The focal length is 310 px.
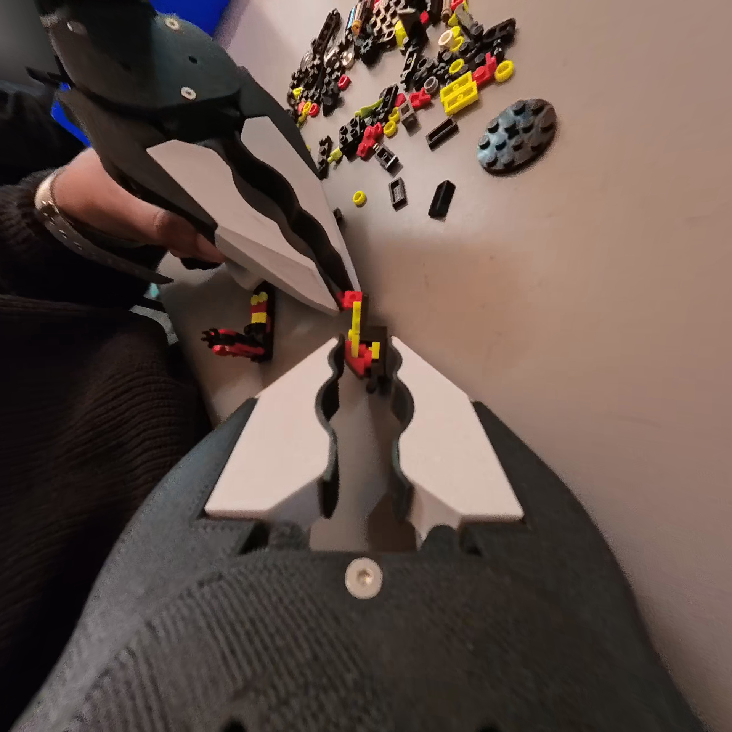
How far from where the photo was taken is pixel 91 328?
0.232 metres

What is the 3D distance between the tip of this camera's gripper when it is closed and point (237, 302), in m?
0.147

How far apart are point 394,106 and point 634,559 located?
23.8 cm

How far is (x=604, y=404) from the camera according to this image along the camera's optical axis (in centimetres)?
10.3

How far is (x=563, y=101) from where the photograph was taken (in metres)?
0.129

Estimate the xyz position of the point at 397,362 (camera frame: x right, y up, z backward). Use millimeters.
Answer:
(12, 1, -118)

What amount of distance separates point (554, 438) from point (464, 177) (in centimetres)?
12.6

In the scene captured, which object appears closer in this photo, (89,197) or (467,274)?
(467,274)

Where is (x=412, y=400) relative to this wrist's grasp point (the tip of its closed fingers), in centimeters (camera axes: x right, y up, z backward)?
(1.4, -2.5, 5.8)

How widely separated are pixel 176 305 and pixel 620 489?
36.4 cm

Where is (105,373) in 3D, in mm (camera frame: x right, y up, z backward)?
(-179, -5, -211)

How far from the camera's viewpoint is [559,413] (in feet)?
0.360

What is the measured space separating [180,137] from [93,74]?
0.103ft

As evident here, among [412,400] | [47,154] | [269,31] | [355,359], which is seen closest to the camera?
[412,400]

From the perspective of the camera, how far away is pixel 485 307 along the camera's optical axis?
0.434 feet

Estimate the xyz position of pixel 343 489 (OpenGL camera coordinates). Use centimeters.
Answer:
(-1.1, -6.3, -15.7)

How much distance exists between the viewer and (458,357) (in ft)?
0.443

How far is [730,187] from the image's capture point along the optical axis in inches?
3.74

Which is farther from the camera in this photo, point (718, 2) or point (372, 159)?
point (372, 159)

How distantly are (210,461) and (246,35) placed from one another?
0.478m

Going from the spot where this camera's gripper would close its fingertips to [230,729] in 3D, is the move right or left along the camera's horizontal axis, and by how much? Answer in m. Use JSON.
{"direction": "left", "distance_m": 0.016}

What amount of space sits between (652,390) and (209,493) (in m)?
0.129

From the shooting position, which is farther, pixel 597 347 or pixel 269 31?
pixel 269 31

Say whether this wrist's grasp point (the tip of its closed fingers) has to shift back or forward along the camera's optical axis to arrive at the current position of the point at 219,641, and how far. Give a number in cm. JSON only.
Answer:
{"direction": "back", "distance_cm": 10.9}

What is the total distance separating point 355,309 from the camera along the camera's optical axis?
141 mm

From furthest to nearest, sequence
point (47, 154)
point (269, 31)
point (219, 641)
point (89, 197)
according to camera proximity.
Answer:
point (47, 154) → point (269, 31) → point (89, 197) → point (219, 641)

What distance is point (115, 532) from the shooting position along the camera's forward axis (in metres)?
0.172
